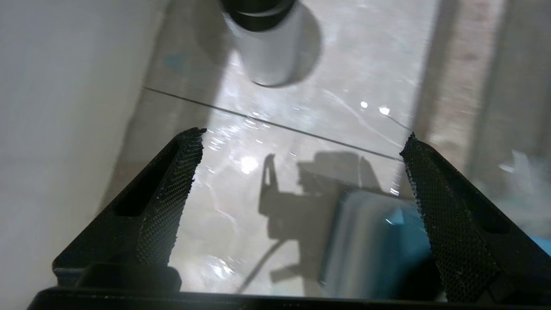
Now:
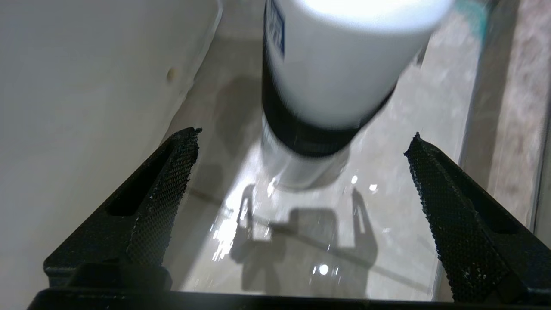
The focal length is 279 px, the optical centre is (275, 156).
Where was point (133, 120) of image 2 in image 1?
[117, 35]
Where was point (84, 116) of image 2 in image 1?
[70, 27]
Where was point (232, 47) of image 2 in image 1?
out of view
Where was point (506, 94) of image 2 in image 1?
out of view
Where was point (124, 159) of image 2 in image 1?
[118, 73]
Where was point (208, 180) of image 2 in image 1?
[197, 87]
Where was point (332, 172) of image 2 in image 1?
[307, 67]
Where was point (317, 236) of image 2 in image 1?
[298, 123]
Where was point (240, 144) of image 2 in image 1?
[220, 50]
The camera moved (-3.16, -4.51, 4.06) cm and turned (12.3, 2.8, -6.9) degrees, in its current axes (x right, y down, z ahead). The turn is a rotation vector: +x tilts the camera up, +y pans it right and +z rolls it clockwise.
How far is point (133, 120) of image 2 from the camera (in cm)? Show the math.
In image 1: (117, 35)
Lens distortion: small
Without the rotation = (117, 35) rotated by (-12.3, -2.8, 6.9) degrees = (123, 81)
Disparity in y = 81 - 120 = -39 px
Pixels from centre = 81 - 156 = -75 px
Depth = (focal length * move down - pixels from centre * move ahead) / disparity = (279 * (-4.51) - (-75) * 4.06) / (-39) = (-1258.29 - (-304.5)) / (-39) = -953.79 / (-39) = 24.5 cm
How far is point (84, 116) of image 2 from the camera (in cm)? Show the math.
In image 1: (70, 27)
Lens distortion: small
Without the rotation = (70, 27) rotated by (-12.3, -2.8, 6.9) degrees = (79, 68)
Disparity in y = 68 - 116 = -48 px
Pixels from centre = 68 - 156 = -88 px
Depth = (focal length * move down - pixels from centre * move ahead) / disparity = (279 * (-4.51) - (-88) * 4.06) / (-48) = (-1258.29 - (-357.28)) / (-48) = -901.01 / (-48) = 18.8 cm
